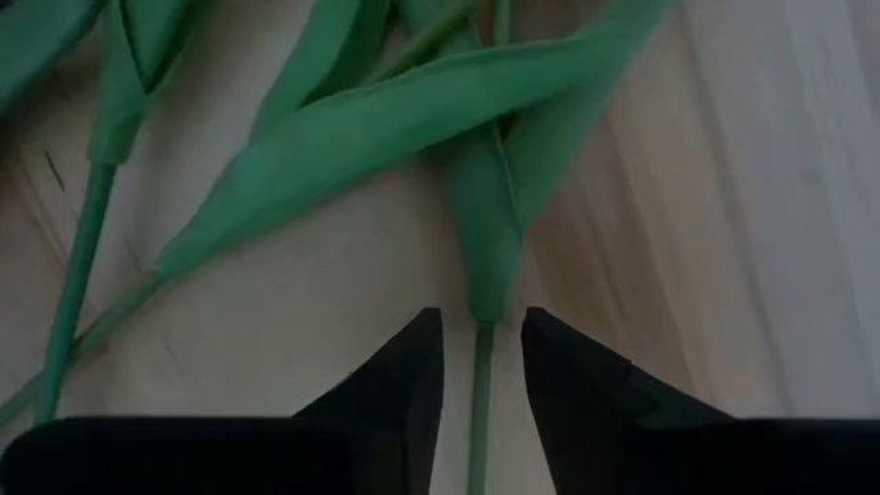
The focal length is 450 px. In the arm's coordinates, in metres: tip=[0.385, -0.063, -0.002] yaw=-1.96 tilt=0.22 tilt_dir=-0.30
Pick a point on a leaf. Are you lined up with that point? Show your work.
Leaf: at (44, 25)
Going straight down, the gripper lands at: (484, 316)
Gap right in the image ≈ -0.096 m
Gap up in the image ≈ 0.068 m
Image right, in the arm's axes = (cos(yaw), sin(yaw)) = (cos(-1.96), sin(-1.96)) = (-0.379, -0.925)
Image up, in the arm's axes = (-sin(yaw), cos(yaw)) = (0.925, -0.379)
Move = gap right × image right + gap up × image up = -0.096 × (-0.379, -0.925) + 0.068 × (0.925, -0.379) = (0.099, 0.063) m
New position = tip + move = (0.385, -0.063) + (0.099, 0.063) = (0.484, 0.000) m
Length of the move = √(0.099² + 0.063²) = 0.117 m
Lined up (within 0.02 m)? 0.117 ≥ 0.02, so no
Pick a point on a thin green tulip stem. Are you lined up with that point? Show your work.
Thin green tulip stem: at (102, 173)
Going straight down, the gripper lands at: (484, 316)
Gap right in the image ≈ -0.089 m
Gap up in the image ≈ 0.037 m
Image right, in the arm's axes = (cos(yaw), sin(yaw)) = (cos(-1.96), sin(-1.96)) = (-0.379, -0.925)
Image up, in the arm's axes = (-sin(yaw), cos(yaw)) = (0.925, -0.379)
Move = gap right × image right + gap up × image up = -0.089 × (-0.379, -0.925) + 0.037 × (0.925, -0.379) = (0.068, 0.068) m
New position = tip + move = (0.385, -0.063) + (0.068, 0.068) = (0.453, 0.005) m
Length of the move = √(0.068² + 0.068²) = 0.096 m
Lined up (within 0.02 m)? 0.096 ≥ 0.02, so no
